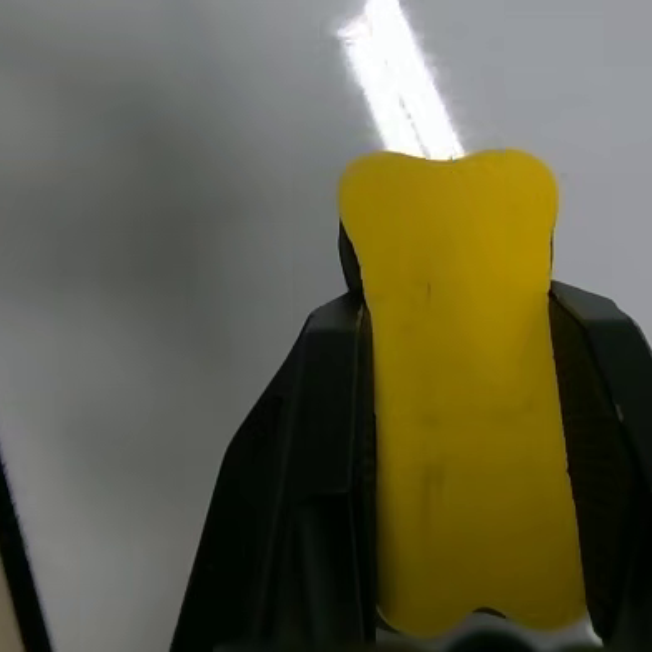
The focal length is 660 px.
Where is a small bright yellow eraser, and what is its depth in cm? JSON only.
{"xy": [449, 235], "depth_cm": 9.3}
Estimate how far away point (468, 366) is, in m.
0.084
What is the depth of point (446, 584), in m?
0.074
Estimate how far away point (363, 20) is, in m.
0.156
